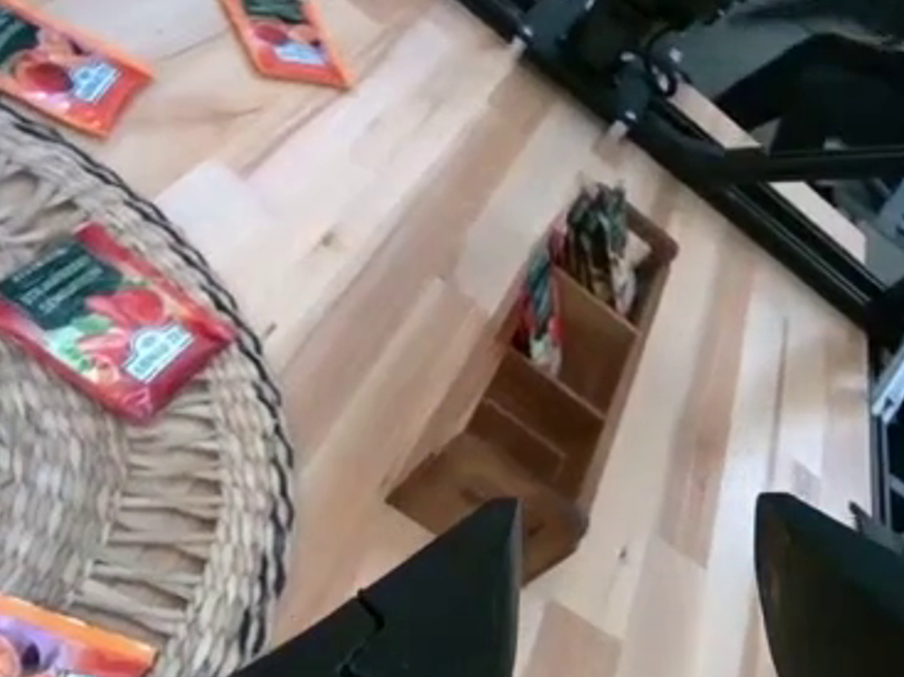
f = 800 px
quick depth q: does the red tea sachet located at (x=87, y=306) need to go farther from the cam or closer to the cam to get to the orange tea sachet located at (x=274, y=18)?
farther
As seen in the frame, should the orange tea sachet located at (x=274, y=18) be carried up or down to reach the red tea sachet located at (x=87, y=306)?
down
Quick one: the red tea sachet located at (x=87, y=306) narrower than 10 cm? (Y/N)
Y
Is it left or right that the orange tea sachet located at (x=274, y=18) needs to move in order to be horizontally centred in the image?
right
Give the horizontal direction the red tea sachet located at (x=87, y=306) has to move in to be centred in the image.
right
